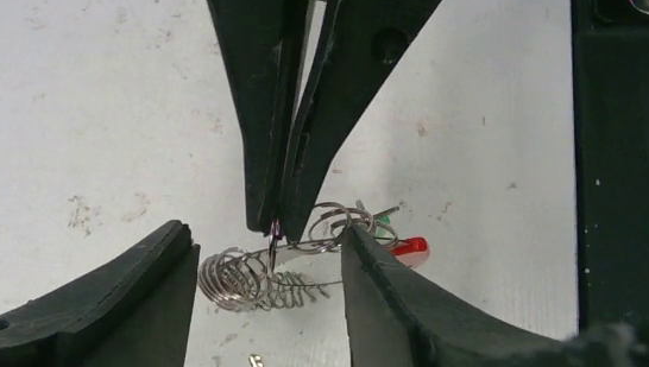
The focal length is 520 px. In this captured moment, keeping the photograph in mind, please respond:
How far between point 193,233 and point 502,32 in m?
0.269

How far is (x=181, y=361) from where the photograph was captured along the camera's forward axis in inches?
4.96

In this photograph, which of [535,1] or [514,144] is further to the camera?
[535,1]

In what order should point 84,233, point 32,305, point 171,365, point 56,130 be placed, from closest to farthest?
point 32,305 → point 171,365 → point 84,233 → point 56,130

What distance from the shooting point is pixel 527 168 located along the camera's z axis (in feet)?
1.147

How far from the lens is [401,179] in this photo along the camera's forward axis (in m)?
0.359

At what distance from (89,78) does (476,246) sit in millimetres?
341

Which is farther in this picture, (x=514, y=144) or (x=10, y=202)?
(x=10, y=202)

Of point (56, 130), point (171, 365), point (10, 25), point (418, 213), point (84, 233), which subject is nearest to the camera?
point (171, 365)

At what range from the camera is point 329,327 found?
33.4 cm

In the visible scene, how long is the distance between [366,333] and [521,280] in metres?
0.252

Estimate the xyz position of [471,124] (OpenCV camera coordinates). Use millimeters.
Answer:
(101, -41, 365)

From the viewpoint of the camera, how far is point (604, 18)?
14.57 inches

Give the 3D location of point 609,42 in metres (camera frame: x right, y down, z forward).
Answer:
(0.197, -0.098, 0.369)

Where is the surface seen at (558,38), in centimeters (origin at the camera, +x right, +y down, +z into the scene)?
(16.6, -10.3, 37.7)

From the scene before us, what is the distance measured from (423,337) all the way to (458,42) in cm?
35.1

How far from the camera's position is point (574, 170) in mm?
345

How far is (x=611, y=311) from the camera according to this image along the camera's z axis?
1.030 feet

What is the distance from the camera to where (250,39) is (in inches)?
4.54

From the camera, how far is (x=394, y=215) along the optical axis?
352 millimetres

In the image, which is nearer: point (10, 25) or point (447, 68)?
point (447, 68)

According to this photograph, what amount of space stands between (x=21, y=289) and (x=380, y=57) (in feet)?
1.217
